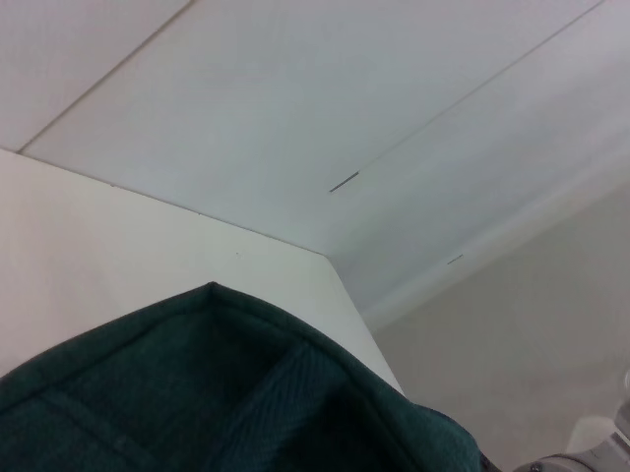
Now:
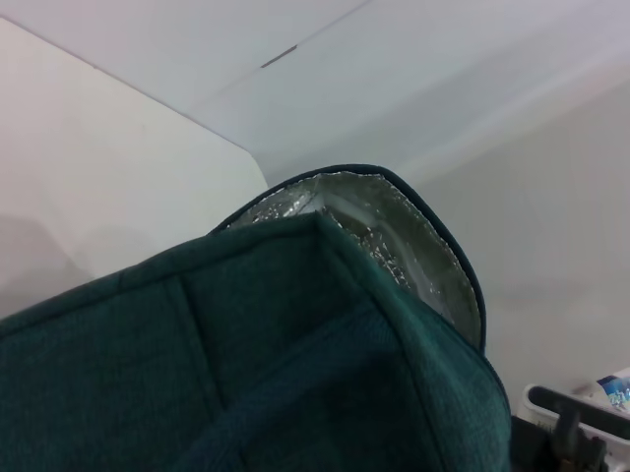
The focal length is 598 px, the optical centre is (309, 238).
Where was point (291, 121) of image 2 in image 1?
[358, 227]
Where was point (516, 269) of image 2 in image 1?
[599, 340]
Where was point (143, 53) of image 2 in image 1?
[233, 200]
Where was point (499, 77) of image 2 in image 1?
[548, 166]
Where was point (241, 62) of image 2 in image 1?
[310, 193]
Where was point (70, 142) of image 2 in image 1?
[185, 281]
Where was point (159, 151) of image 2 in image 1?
[249, 273]
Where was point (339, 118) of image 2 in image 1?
[400, 219]
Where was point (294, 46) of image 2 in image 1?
[356, 173]
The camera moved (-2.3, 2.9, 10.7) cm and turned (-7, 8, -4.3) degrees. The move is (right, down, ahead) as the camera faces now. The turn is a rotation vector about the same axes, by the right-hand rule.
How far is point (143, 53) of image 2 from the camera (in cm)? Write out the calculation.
Same point in image 1: (233, 200)
Lens distortion: small
With the camera's turn undone = (233, 200) rotated by (7, -8, 4.3) degrees = (150, 114)
Parallax in y = 114 - 53 = 61 px
Pixels from centre = 114 - 238 = -124 px
Depth = (focal length * move down - pixels from centre * move ahead) / parallax = (598 * 2.9 - (-124) * 10.7) / 61 = (1734.2 - (-1326.8)) / 61 = 3061 / 61 = 50.2 cm
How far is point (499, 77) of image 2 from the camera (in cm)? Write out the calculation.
Same point in image 1: (548, 166)
Lens distortion: small
With the camera's turn undone = (548, 166) rotated by (7, -8, 4.3) degrees = (467, 110)
Parallax in y = 110 - 77 = 33 px
Pixels from centre = 110 - 238 = -128 px
Depth = (focal length * move down - pixels from centre * move ahead) / parallax = (598 * 2.9 - (-128) * 10.7) / 33 = (1734.2 - (-1369.6)) / 33 = 3103.8 / 33 = 94.1 cm
